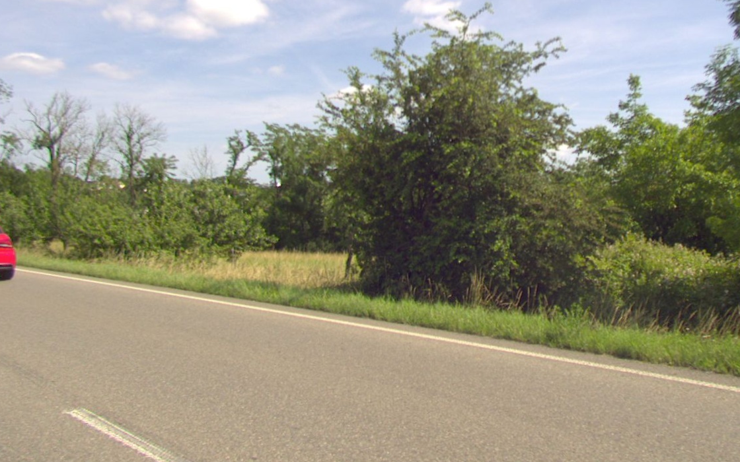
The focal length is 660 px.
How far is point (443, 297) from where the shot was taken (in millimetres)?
13017

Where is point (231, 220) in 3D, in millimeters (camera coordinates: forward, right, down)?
(30866, -6130, -492)

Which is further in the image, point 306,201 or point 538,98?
point 306,201

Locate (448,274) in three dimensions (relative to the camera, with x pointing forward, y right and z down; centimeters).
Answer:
(1226, 149, 79)

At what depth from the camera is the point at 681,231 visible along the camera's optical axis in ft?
75.1

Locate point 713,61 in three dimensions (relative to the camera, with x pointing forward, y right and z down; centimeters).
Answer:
(1127, 629, -301)

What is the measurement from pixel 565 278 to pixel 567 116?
3023mm

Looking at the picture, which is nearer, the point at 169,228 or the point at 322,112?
the point at 322,112

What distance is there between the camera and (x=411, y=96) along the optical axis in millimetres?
11900

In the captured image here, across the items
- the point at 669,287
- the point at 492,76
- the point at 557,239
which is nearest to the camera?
the point at 492,76

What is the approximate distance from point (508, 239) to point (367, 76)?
424cm

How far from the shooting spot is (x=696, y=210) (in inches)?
918

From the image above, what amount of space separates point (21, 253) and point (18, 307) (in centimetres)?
280

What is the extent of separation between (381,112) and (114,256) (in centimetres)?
1511

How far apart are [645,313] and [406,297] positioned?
6.14 m

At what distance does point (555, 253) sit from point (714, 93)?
410 centimetres

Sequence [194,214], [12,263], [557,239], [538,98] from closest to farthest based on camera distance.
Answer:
1. [557,239]
2. [538,98]
3. [12,263]
4. [194,214]

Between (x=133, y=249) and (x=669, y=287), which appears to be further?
(x=133, y=249)

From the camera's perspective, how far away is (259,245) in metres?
33.4

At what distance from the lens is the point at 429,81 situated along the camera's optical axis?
11.8 meters

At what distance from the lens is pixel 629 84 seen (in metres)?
25.4

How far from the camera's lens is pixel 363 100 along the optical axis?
1304 centimetres

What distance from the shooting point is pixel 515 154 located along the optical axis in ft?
38.6
